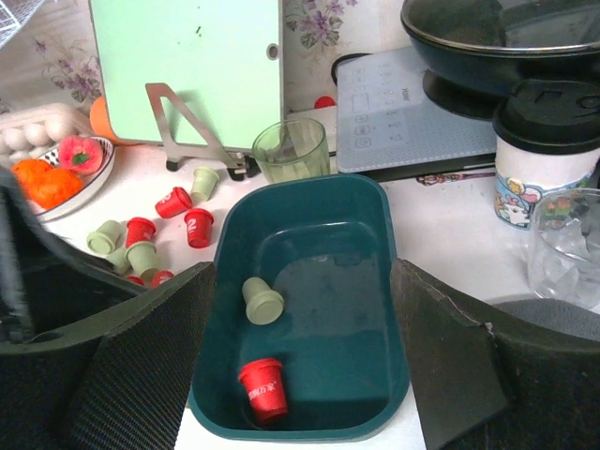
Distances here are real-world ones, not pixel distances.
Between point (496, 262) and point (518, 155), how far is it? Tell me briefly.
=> 10 cm or so.
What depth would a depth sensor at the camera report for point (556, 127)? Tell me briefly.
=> 27 cm or so.
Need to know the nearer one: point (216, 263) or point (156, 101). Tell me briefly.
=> Point (216, 263), by the look of it.
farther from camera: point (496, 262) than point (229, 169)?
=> no
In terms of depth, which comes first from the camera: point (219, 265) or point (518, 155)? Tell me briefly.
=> Point (518, 155), I think.
